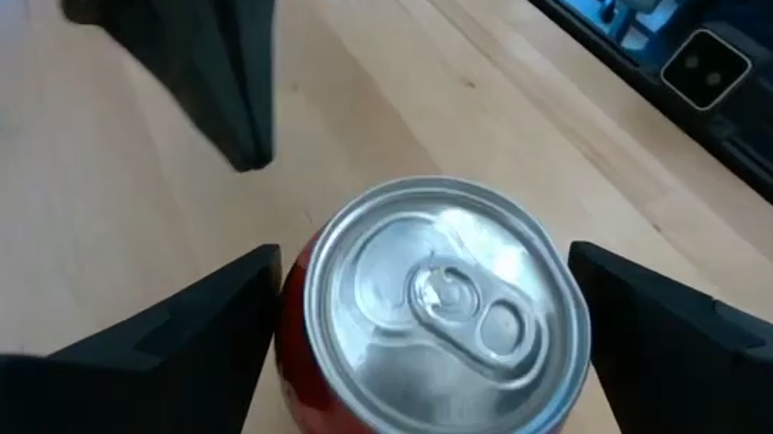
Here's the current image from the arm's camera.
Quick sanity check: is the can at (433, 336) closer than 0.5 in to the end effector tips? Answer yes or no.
no
